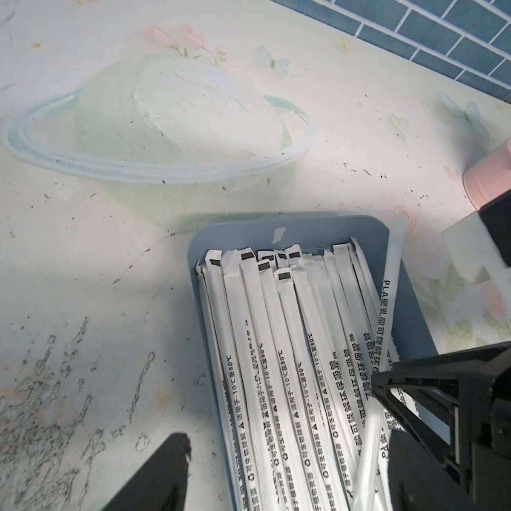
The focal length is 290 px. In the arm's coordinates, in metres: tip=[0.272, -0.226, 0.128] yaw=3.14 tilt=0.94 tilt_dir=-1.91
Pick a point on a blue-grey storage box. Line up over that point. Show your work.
Blue-grey storage box: pixel (314, 231)
Going straight down, the gripper lands at: (217, 420)
Error right in the picture ≈ 0.067 m
Error up in the picture ≈ 0.137 m
Picture right, in the arm's axes = (cos(yaw), sin(yaw)) = (cos(3.14), sin(3.14)) = (-1.000, 0.002)
Picture up, in the arm's axes = (-sin(yaw), cos(yaw)) = (-0.002, -1.000)
Move = error right × picture right + error up × picture up = 0.067 × (-1.000, 0.002) + 0.137 × (-0.002, -1.000) = (-0.067, -0.137) m
Goal = tip + move = (0.272, -0.226) + (-0.067, -0.137) = (0.205, -0.363) m
Length of the move = √((-0.067)² + (-0.137)²) = 0.153 m
Lined up before moving (within 0.02 m)? 0.153 ≥ 0.02, so no
